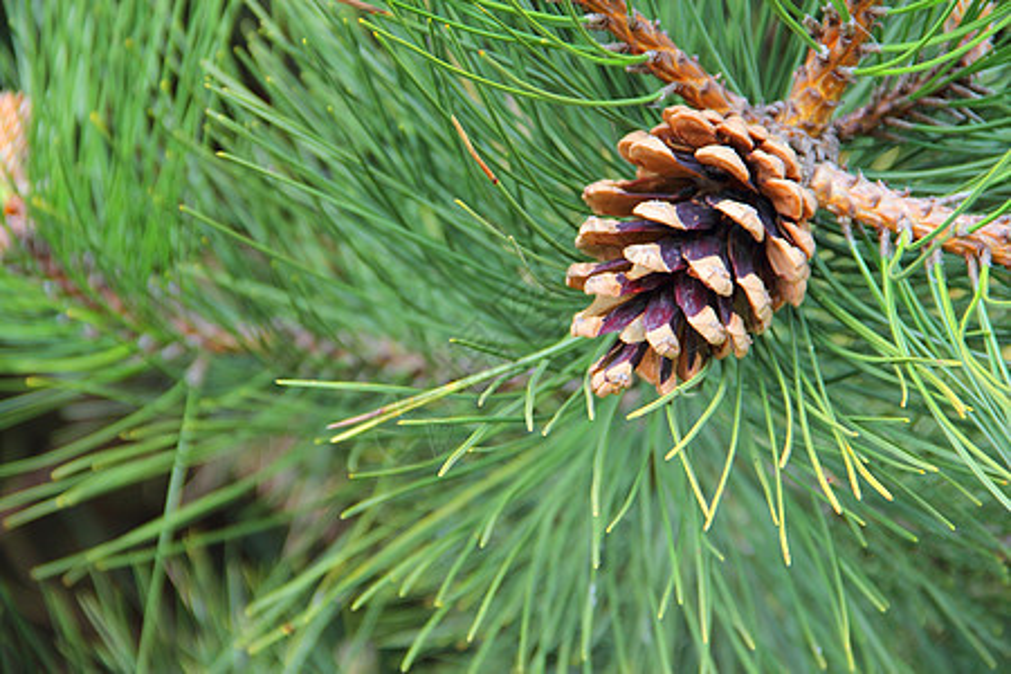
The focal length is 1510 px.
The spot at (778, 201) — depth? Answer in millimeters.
303 millimeters.

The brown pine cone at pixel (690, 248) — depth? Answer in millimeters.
303 millimeters.

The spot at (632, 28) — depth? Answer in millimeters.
316 millimeters.

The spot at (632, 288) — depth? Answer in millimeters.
305 millimeters.

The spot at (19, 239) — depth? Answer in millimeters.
398 millimeters.

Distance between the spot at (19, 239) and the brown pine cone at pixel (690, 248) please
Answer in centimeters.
19.1 centimeters.

